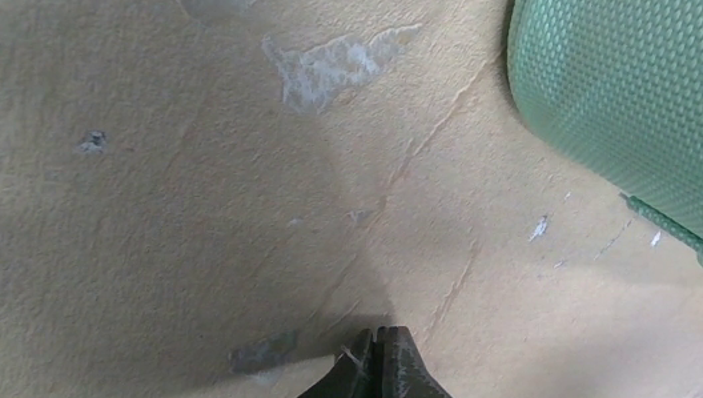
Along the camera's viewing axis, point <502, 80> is 12.7 cm out.
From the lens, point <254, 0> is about 9.4 cm away.
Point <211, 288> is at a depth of 11.9 cm.
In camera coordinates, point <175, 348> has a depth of 12.2 cm.
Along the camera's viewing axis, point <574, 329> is 20.9 cm out.
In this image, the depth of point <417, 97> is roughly 11.8 cm.
